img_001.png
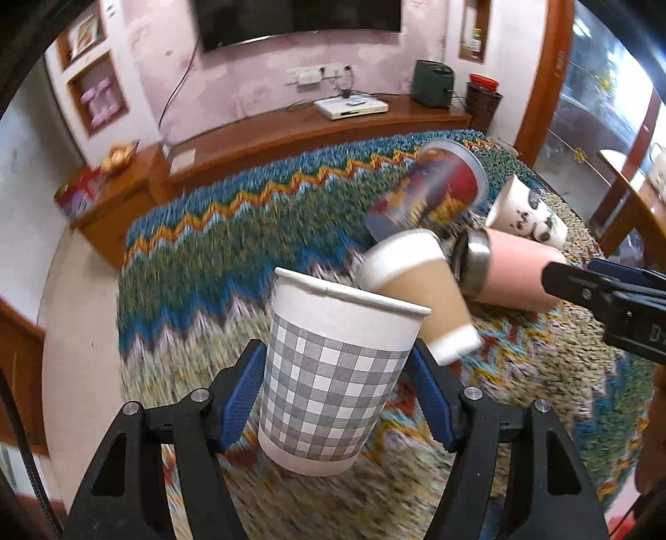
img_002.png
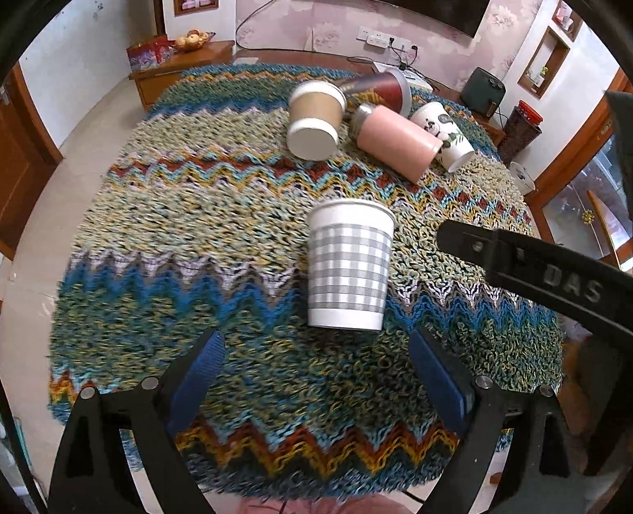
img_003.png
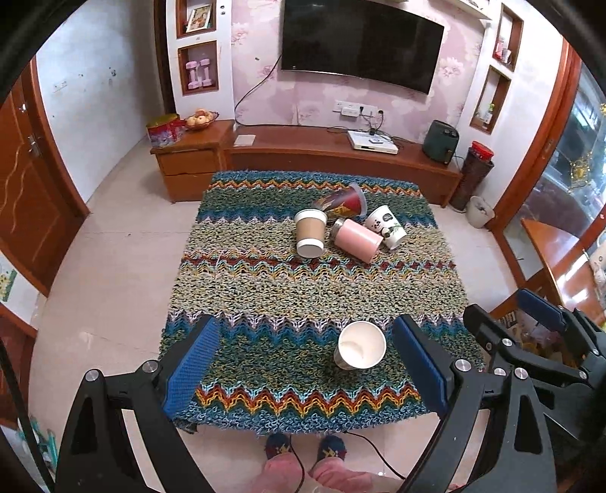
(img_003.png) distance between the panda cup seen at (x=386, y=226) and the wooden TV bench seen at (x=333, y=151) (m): 1.048
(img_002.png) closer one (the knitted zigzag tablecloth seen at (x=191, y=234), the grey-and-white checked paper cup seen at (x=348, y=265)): grey-and-white checked paper cup
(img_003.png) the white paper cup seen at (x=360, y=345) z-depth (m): 0.315
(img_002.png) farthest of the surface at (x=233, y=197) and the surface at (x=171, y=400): surface at (x=233, y=197)
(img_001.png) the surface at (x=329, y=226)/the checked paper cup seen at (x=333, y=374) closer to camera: checked paper cup seen at (x=333, y=374)
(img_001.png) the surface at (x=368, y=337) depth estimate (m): 0.082
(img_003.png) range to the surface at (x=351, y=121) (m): 1.544
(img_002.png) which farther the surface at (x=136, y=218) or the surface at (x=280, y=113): surface at (x=280, y=113)
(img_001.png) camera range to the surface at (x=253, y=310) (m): 0.216
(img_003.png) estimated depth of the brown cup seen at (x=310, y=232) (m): 0.458
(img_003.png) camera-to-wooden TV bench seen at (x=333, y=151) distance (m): 1.362
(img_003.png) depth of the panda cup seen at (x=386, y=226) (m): 0.491
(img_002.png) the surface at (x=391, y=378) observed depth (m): 0.184
